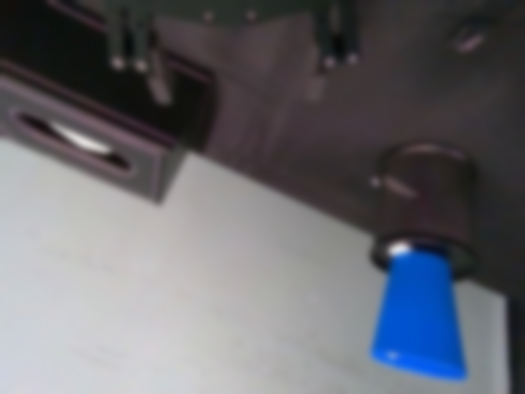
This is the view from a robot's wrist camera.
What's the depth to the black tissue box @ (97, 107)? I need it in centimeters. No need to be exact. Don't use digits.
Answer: Twenty-five centimetres
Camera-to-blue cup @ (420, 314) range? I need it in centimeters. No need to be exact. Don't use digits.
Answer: Twenty-two centimetres
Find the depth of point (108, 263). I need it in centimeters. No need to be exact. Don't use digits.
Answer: Sixty-two centimetres
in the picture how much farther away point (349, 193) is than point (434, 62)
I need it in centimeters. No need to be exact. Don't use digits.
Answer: Seventeen centimetres
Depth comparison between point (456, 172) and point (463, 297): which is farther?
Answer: Point (463, 297)
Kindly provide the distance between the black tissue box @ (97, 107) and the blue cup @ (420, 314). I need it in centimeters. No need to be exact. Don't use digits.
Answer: Twenty-eight centimetres
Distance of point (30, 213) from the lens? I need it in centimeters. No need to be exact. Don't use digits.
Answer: Sixty-two centimetres
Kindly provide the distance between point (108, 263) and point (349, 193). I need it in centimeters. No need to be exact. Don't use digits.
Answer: Forty-eight centimetres
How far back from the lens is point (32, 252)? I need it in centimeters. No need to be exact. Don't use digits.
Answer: Fifty-nine centimetres
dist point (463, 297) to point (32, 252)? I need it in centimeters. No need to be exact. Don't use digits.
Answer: One hundred one centimetres
